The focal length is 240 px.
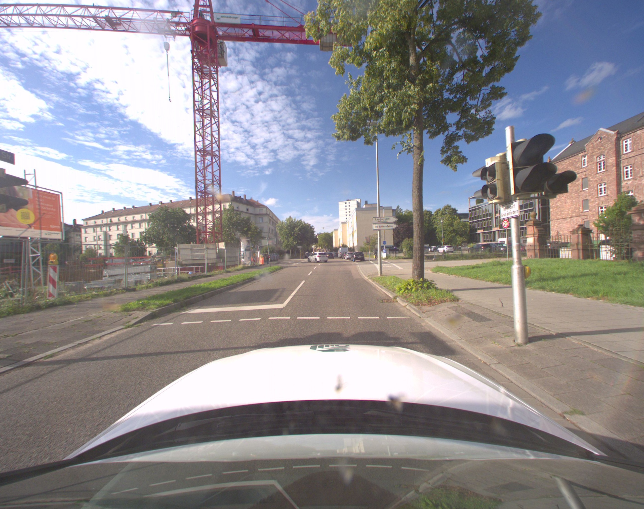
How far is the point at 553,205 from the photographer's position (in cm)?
4896

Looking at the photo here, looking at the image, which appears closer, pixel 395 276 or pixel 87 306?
pixel 87 306

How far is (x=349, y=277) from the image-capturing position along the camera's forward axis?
14.0m

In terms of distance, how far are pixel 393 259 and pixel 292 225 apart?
34.7m

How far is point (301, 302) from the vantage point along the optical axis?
746cm

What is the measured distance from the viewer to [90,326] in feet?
18.1

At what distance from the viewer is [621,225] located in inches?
503

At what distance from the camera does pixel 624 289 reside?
18.3 feet

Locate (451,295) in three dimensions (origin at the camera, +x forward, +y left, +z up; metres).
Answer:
(6.81, -3.53, -1.18)

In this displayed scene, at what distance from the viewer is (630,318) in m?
4.19

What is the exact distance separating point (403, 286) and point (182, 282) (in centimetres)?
1256

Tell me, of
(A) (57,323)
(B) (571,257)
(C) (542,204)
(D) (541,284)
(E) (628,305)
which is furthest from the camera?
(C) (542,204)

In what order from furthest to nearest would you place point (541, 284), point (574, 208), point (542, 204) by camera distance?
point (542, 204), point (574, 208), point (541, 284)

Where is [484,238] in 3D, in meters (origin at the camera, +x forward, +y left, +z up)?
(72.00, -47.23, 4.36)

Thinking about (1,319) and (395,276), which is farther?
(395,276)

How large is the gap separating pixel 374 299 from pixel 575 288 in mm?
5324

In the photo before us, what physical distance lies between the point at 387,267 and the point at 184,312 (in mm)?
15733

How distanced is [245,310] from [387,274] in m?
9.24

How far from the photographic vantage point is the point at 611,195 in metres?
38.2

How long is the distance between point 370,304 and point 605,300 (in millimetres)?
5343

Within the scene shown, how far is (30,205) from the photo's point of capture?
4.41 metres

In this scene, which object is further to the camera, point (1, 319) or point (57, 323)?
point (1, 319)

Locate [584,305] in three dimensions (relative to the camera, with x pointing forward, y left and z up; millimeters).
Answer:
(5228, -5599, -1125)
